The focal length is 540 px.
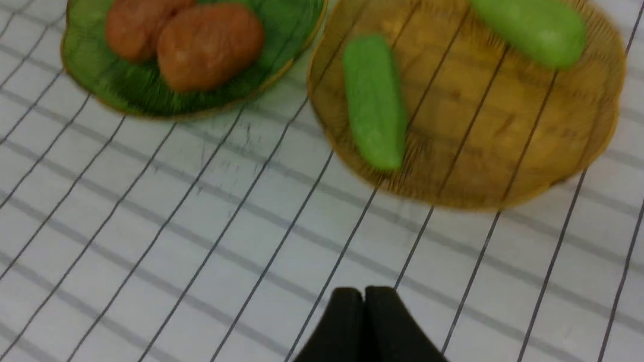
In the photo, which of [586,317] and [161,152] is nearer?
[586,317]

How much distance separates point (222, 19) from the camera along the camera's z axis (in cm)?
46.1

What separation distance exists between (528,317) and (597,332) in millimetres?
46

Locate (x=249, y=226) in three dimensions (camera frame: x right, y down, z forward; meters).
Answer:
(-0.058, 0.037, 0.435)

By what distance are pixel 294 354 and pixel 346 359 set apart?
1.022ft

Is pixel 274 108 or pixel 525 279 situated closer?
pixel 525 279

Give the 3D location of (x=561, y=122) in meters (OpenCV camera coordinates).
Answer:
(0.197, -0.048, 0.438)

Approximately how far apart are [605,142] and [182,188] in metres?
0.334

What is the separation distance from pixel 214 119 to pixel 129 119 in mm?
80

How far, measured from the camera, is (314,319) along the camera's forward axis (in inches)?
15.42

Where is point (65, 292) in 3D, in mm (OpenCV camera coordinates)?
(-199, 87, 430)

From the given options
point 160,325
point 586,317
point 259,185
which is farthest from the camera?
point 259,185

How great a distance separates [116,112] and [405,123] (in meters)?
0.271

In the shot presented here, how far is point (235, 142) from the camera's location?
0.476 meters

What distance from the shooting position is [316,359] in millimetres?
85

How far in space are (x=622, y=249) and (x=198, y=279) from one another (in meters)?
0.318

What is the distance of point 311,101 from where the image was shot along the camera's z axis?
439 millimetres

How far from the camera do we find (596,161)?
42.2 centimetres

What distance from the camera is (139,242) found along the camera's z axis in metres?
0.442

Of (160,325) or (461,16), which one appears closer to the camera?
(160,325)

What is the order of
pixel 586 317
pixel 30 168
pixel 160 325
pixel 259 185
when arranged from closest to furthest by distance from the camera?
1. pixel 586 317
2. pixel 160 325
3. pixel 259 185
4. pixel 30 168

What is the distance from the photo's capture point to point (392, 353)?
0.086 m

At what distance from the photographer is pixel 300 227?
1.407 ft
